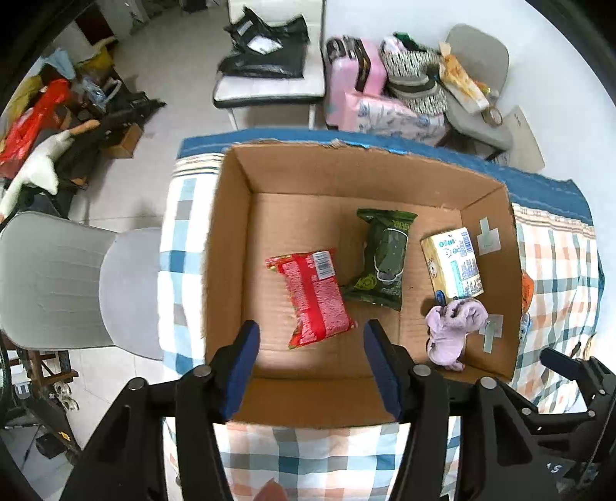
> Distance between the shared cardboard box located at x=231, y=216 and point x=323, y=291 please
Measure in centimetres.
12.6
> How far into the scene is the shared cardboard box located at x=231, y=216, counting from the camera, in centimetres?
22.9
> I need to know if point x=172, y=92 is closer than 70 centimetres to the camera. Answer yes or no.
no
